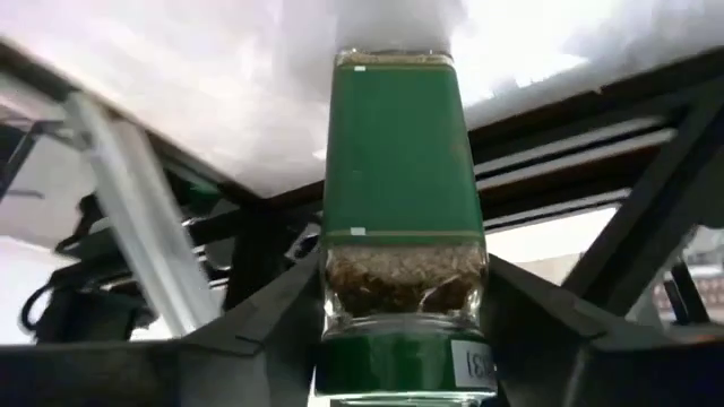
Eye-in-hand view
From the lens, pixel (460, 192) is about 3.8 inches away.
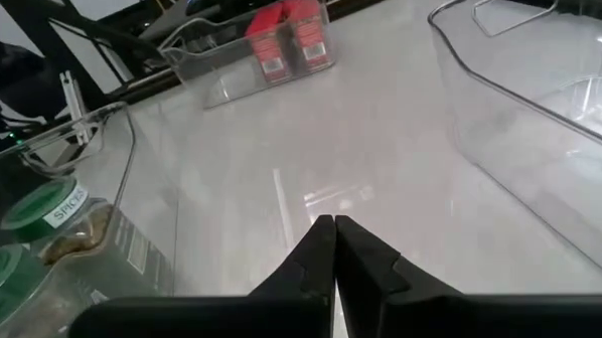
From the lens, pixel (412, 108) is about 13.3 inches away.
